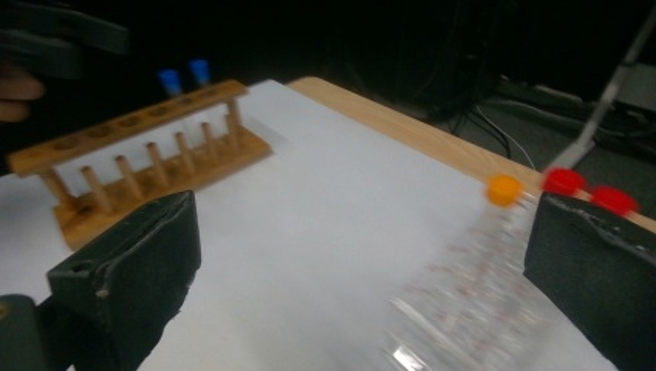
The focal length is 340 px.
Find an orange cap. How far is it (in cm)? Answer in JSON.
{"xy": [505, 186], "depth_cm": 20.7}
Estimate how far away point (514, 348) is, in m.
0.183
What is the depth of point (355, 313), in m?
0.274
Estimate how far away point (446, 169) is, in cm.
41.5
